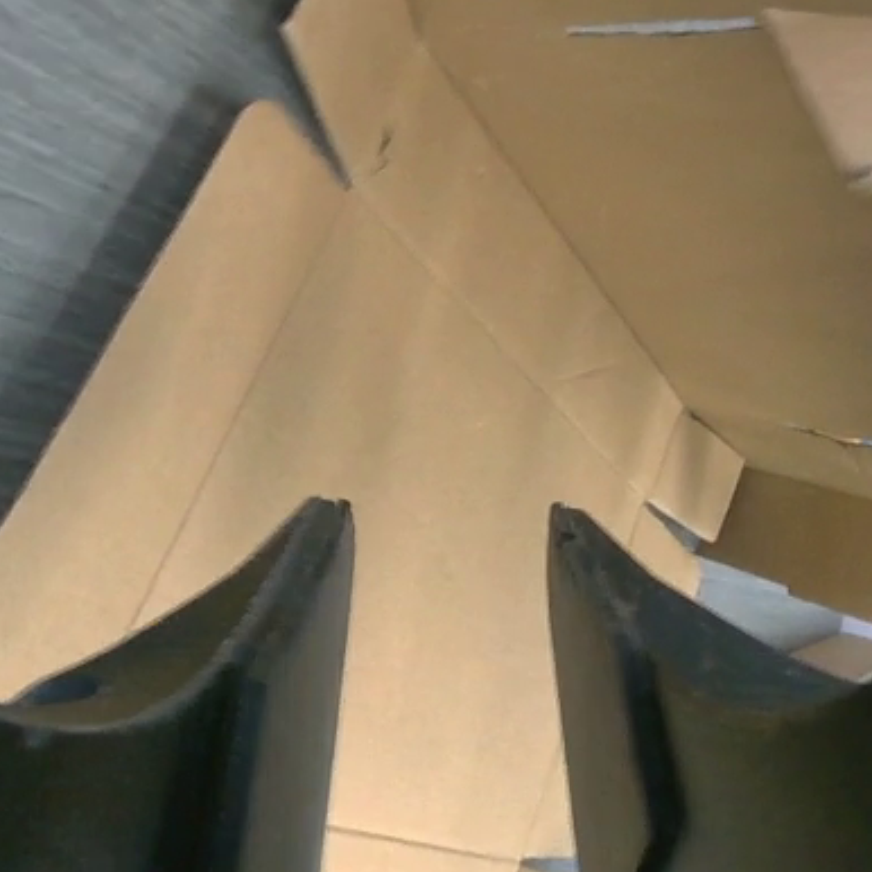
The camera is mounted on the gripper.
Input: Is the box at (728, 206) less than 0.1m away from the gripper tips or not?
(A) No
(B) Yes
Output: (A)
